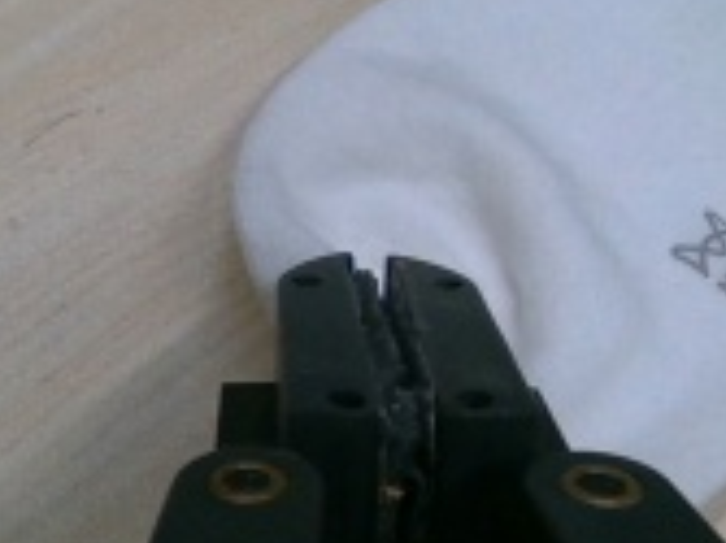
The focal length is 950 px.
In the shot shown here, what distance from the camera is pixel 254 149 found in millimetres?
122

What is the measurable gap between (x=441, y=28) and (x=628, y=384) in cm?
6.2

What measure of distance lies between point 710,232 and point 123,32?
0.292 ft

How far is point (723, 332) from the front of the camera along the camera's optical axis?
0.411 ft

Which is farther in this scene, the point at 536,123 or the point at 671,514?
the point at 536,123

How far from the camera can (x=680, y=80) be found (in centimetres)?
15.7

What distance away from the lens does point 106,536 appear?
0.348ft

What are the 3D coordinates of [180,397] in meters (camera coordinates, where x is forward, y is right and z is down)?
(0.116, -0.023, 0.016)

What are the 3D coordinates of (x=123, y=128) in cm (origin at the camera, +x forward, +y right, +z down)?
(13.1, -3.4, -2.0)

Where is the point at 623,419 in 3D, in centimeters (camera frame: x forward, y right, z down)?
(11.2, 3.0, 1.7)

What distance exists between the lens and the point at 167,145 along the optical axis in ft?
0.431

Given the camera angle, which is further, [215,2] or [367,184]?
[215,2]

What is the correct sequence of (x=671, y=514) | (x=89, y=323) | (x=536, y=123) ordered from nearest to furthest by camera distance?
1. (x=671, y=514)
2. (x=89, y=323)
3. (x=536, y=123)

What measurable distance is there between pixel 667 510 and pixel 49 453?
0.233ft

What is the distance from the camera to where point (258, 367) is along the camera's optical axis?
11.9 cm

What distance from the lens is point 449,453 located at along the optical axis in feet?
0.251

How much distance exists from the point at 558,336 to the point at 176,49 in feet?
0.227

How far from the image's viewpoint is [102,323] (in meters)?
0.117

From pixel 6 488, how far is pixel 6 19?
0.069 m

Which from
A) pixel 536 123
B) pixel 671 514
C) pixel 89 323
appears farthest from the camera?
pixel 536 123

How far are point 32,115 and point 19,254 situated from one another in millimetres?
22

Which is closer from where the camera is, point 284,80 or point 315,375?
point 315,375

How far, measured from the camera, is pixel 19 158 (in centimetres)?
12.5
